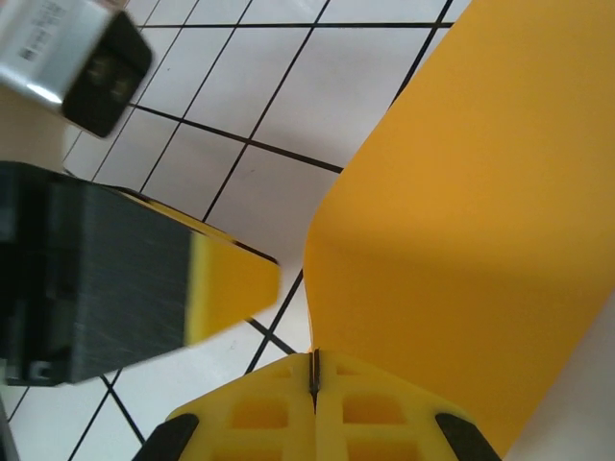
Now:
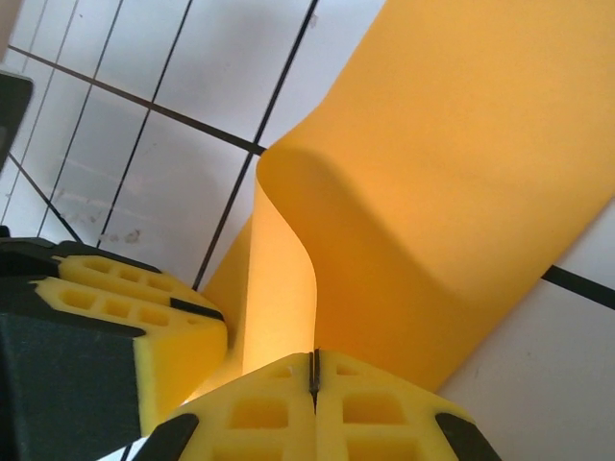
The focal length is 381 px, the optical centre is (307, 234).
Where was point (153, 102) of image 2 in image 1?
[250, 138]
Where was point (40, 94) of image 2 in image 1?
[118, 128]
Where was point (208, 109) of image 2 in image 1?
[307, 145]
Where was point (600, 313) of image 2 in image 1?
out of view
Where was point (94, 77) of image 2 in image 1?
[183, 117]
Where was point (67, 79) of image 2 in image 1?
[152, 117]
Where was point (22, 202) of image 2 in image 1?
hidden
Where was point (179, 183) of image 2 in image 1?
[279, 199]
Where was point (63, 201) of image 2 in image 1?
hidden
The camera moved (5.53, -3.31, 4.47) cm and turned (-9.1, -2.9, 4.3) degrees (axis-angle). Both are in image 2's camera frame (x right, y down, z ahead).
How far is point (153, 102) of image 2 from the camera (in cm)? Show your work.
In image 1: (250, 138)
Lens distortion: small
Corrected for the turn = (250, 138) rotated by (9.1, 2.9, -4.3) degrees = (257, 76)
Parallax in x = 257 − 153 = 104 px
Pixels from centre = 257 − 307 = -50 px
Depth = (focal length × move right − pixels from centre × move ahead) ÷ parallax = (381 × 5.53 − (-50) × 4.47) ÷ 104 = (2106.93 − (-223.5)) ÷ 104 = 2330.43 ÷ 104 = 22.4 cm
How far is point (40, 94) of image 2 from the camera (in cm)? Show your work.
In image 1: (118, 128)
Lens distortion: small
Corrected for the turn = (118, 128) rotated by (9.1, 2.9, -4.3) degrees = (122, 77)
Parallax in x = 122 − 40 = 82 px
Pixels from centre = 122 − 307 = -185 px
Depth = (focal length × move right − pixels from centre × move ahead) ÷ parallax = (381 × 5.53 − (-185) × 4.47) ÷ 82 = (2106.93 − (-826.95)) ÷ 82 = 2933.88 ÷ 82 = 35.8 cm
